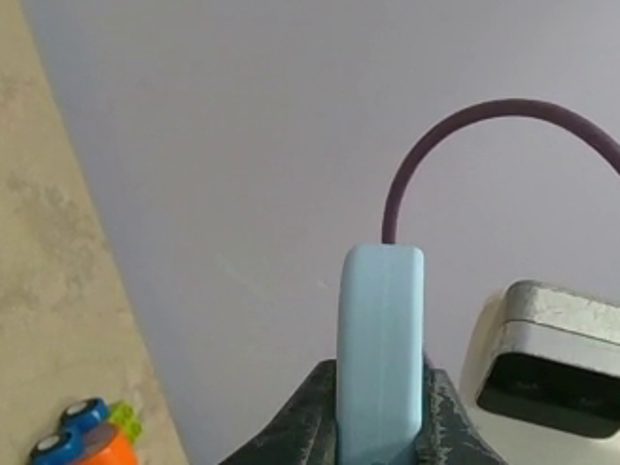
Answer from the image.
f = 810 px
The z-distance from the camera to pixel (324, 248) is 78.6 centimetres.
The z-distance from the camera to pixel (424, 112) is 75.3 centimetres.
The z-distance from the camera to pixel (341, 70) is 76.6 centimetres.
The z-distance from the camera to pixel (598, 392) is 20.3 centimetres.
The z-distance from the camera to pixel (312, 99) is 77.4 centimetres.
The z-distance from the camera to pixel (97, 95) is 81.7 centimetres.
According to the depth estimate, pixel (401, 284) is 11.3 centimetres from the camera.
